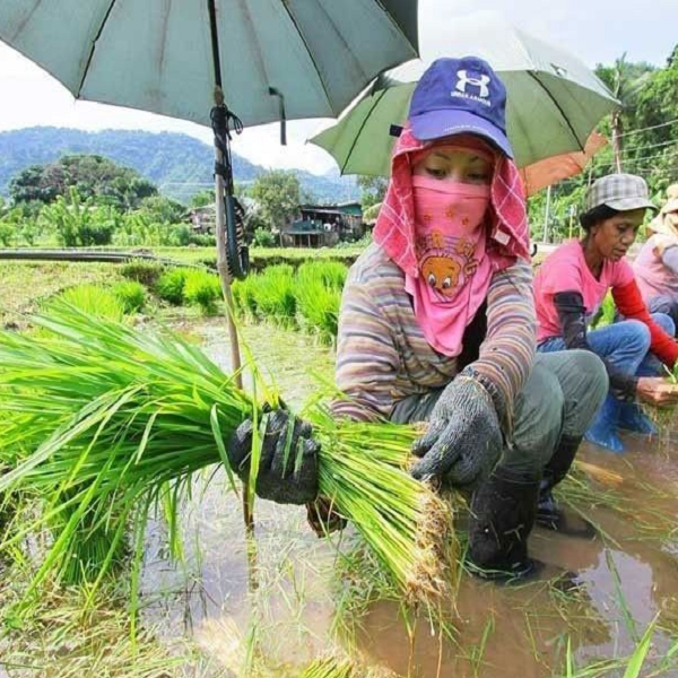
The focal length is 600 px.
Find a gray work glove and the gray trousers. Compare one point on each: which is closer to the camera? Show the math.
Gray work glove: pixel (460, 436), depth ≈ 92.2 cm
Gray trousers: pixel (537, 407), depth ≈ 116.8 cm
Comparison: 92.2 < 116.8
Answer: gray work glove
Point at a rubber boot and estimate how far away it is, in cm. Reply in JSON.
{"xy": [502, 527], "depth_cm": 126.4}
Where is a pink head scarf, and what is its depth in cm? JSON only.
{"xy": [450, 238], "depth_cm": 119.4}
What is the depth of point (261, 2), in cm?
136.5
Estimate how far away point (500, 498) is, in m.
1.252
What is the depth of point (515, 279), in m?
1.226
